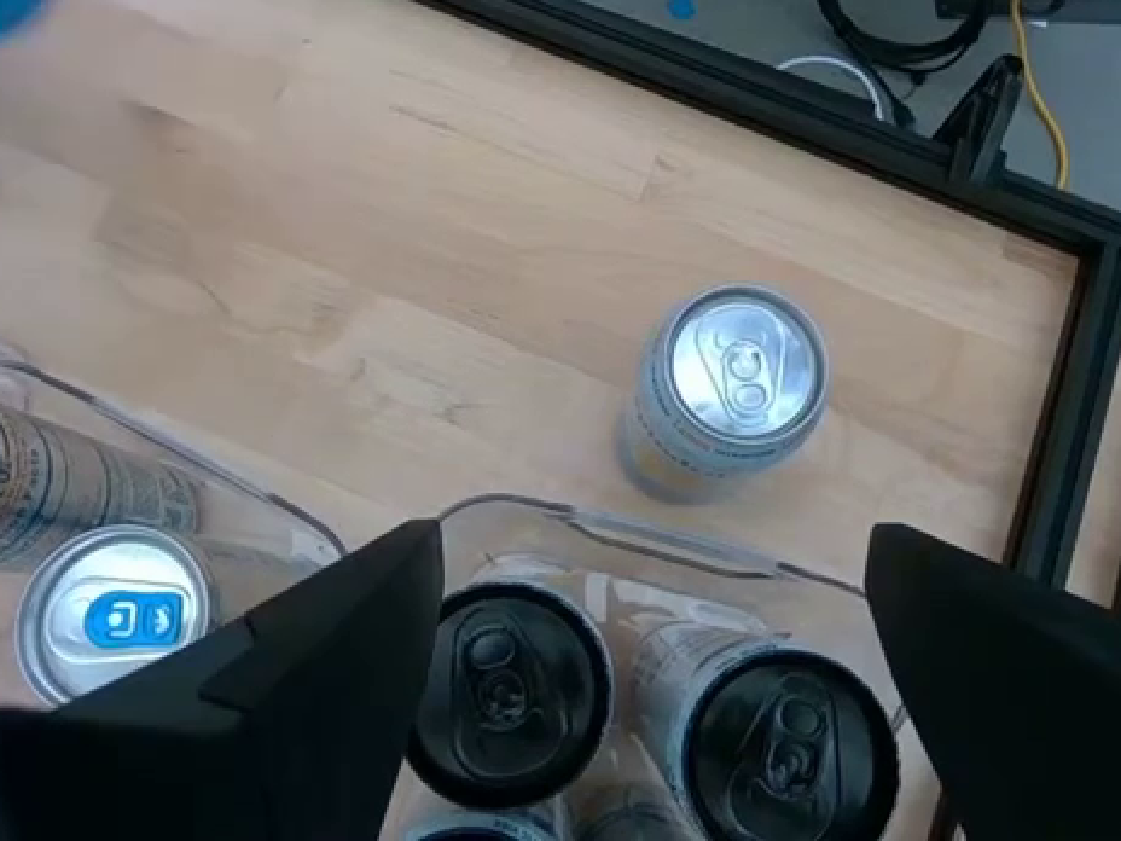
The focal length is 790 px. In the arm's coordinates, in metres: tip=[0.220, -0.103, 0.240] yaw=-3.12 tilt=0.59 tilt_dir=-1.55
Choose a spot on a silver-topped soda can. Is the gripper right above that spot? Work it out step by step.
Silver-topped soda can: pixel (134, 588)
Where the gripper would land: (613, 580)
Error right in the picture ≈ -0.137 m
Error up in the picture ≈ -0.006 m
Picture right, in the arm's axes = (cos(yaw), sin(yaw)) = (cos(-3.12), sin(-3.12)) = (-1.000, -0.022)
Picture up, in the arm's axes = (-sin(yaw), cos(yaw)) = (0.022, -1.000)
Move = error right * picture right + error up * picture up = -0.137 * (-1.000, -0.022) + (-0.006) * (0.022, -1.000) = (0.137, 0.009) m
Goal = tip + move = (0.220, -0.103) + (0.137, 0.009) = (0.357, -0.094) m
Distance to move = sqrt(0.137^2 + 0.009^2) = 0.137 m
Lined up (within 0.02 m)? 0.137 >= 0.02, so no
